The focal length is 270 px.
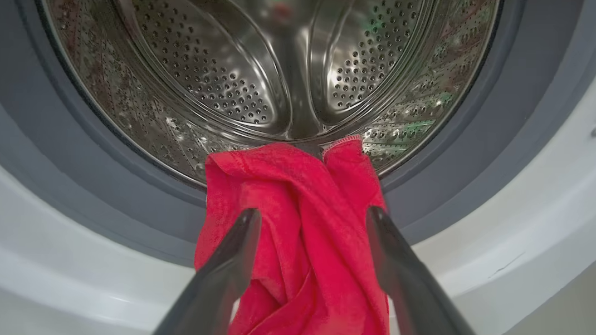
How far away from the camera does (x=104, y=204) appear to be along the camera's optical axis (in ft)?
0.680

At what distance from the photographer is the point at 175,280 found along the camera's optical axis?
0.789 ft

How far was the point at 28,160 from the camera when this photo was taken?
0.586 feet

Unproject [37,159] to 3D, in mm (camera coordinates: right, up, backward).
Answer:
(-174, 6, -181)

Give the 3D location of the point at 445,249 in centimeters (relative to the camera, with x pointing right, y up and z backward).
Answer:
(12.8, -7.1, -22.1)

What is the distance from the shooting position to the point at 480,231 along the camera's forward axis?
0.210 meters

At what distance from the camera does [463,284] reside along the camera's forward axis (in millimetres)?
231

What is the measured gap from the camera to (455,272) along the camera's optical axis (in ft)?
0.743

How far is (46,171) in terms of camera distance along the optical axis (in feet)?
0.615

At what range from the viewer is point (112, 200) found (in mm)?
213

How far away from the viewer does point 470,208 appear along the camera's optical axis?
20.5 centimetres
